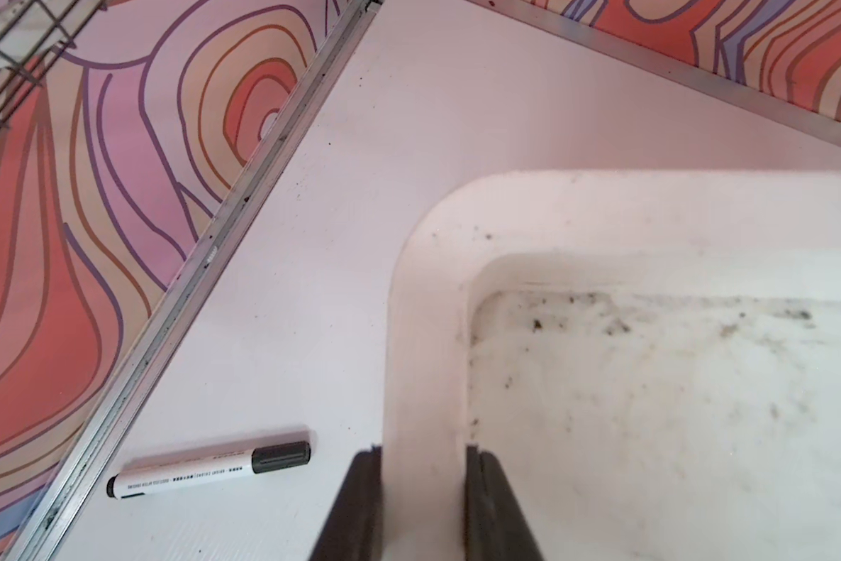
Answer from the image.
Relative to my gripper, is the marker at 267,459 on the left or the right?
From what I can see, left.
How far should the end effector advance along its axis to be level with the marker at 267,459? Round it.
16 centimeters more.
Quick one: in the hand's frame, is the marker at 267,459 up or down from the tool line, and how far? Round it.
The gripper should go 20 centimeters down.
